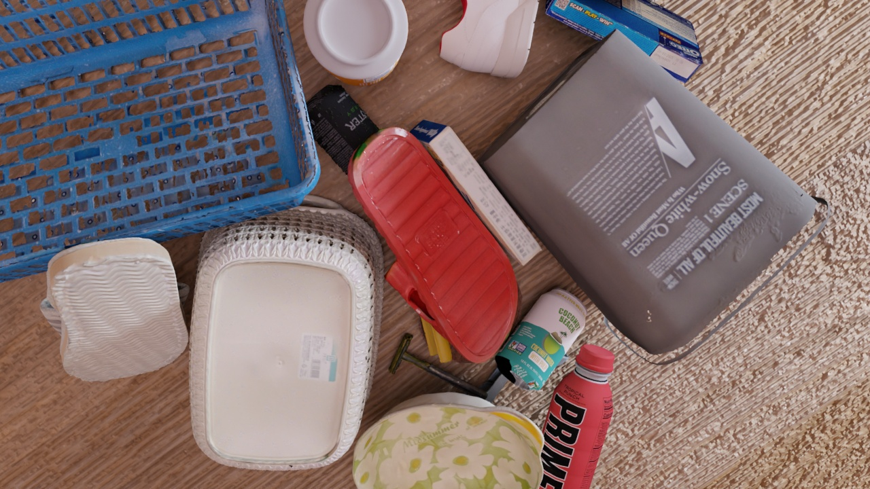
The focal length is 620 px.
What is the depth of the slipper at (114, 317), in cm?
52.8
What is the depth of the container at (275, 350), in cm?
58.1
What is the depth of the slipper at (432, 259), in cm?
58.0
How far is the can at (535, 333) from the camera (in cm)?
63.7
